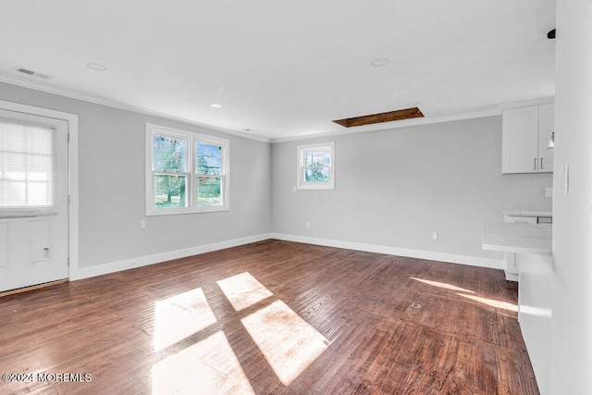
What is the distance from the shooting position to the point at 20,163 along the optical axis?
3238mm

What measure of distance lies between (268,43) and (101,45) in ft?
4.95

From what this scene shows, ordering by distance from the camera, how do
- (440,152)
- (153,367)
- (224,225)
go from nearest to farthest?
(153,367) → (440,152) → (224,225)

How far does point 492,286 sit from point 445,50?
2.92 m

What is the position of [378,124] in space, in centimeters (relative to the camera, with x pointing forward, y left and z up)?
(511, -158, 139)

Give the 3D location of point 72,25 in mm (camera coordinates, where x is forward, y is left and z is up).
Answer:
(2117, 1764, 1359)

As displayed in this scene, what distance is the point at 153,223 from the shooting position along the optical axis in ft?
14.7

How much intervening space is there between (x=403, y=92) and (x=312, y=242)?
3.72 meters

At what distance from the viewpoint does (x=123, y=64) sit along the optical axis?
9.08 feet

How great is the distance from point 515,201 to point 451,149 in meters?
1.21

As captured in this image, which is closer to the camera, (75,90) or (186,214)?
(75,90)

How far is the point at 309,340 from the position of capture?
219 centimetres

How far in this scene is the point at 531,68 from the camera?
2846 mm

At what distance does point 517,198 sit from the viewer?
4.07m

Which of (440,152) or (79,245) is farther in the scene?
(440,152)

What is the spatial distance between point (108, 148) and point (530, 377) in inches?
205

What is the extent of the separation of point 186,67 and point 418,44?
230 centimetres

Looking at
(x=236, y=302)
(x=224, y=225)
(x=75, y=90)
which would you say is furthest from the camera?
(x=224, y=225)

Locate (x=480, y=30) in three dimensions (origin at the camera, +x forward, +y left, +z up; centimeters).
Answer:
(217, -149, 136)

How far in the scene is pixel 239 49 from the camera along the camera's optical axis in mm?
2484

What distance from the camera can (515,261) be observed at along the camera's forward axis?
12.0 feet

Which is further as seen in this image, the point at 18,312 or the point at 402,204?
the point at 402,204

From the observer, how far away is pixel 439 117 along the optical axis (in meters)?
4.60
